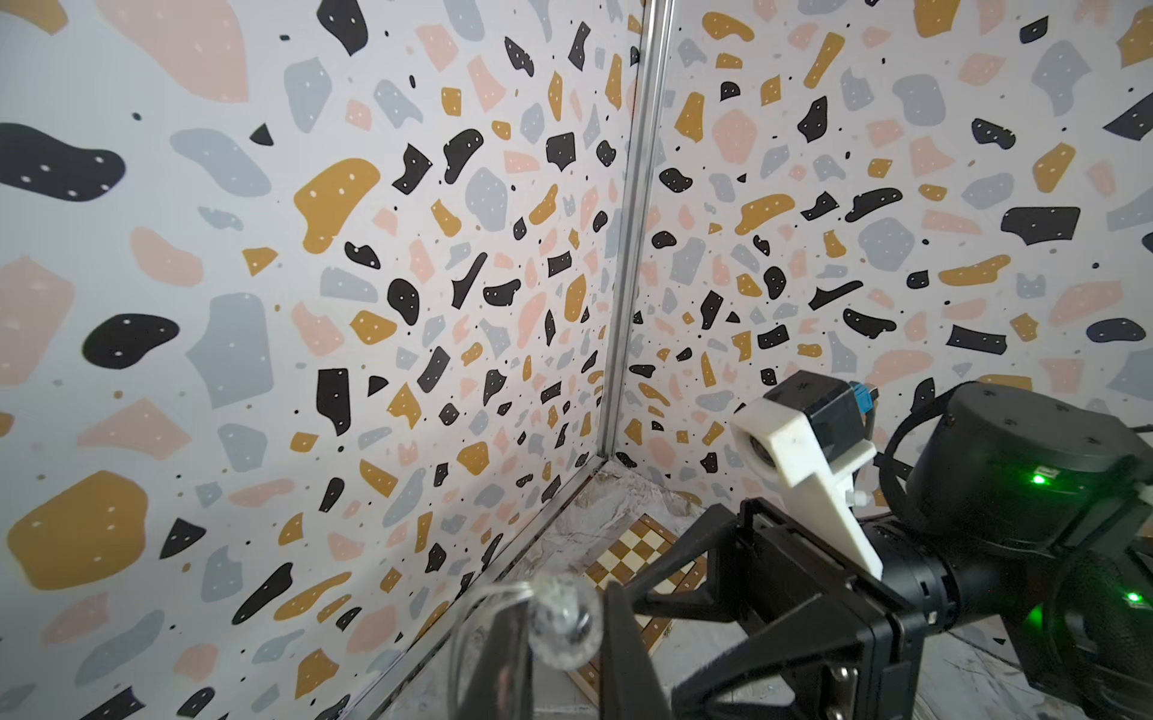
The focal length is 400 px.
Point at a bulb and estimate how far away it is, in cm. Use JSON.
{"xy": [566, 613], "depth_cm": 7.9}
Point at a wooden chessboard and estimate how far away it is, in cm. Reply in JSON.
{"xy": [646, 541], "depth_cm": 60.7}
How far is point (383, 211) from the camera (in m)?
0.329
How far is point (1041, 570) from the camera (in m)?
0.180
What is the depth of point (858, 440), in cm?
16.9
